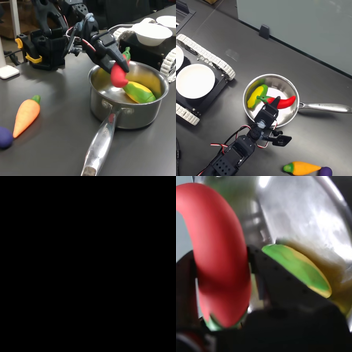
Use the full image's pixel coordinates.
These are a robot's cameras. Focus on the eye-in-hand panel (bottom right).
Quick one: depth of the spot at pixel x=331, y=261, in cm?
20.3 centimetres

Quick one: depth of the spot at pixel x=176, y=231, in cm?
37.7 centimetres

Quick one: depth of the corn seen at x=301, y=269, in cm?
20.8 centimetres

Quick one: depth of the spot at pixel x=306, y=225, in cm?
20.7 centimetres

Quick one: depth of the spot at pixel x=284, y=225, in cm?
23.4 centimetres

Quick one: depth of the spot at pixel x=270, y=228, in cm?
25.3 centimetres

